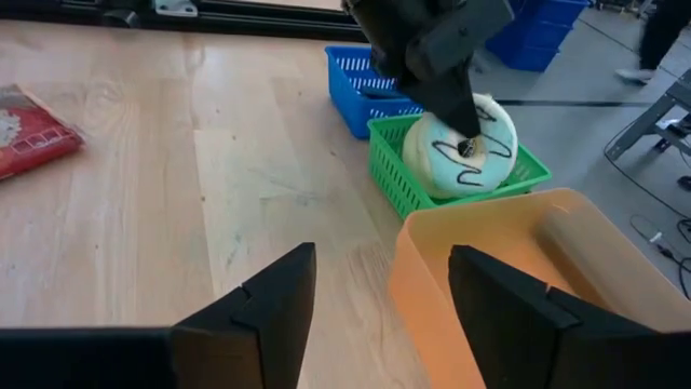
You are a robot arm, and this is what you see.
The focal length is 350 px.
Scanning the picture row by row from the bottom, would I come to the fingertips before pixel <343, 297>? No.
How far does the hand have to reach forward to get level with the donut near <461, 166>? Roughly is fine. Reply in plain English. Projected onto the approach axis, the distance from the fingertips to the donut near <461, 166> comes to 18 centimetres.
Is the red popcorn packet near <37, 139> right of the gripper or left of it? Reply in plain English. To reach the red popcorn packet near <37, 139>, the hand has to go left.
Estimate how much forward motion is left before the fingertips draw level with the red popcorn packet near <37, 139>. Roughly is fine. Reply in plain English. Along the gripper's pointing direction, the red popcorn packet near <37, 139> lies ahead of the fingertips by 17 centimetres.
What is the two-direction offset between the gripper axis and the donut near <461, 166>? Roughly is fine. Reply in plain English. The alignment correction needed for the donut near <461, 166> in gripper coordinates is 8 centimetres to the right and 2 centimetres down.
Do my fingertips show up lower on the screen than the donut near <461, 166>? Yes.
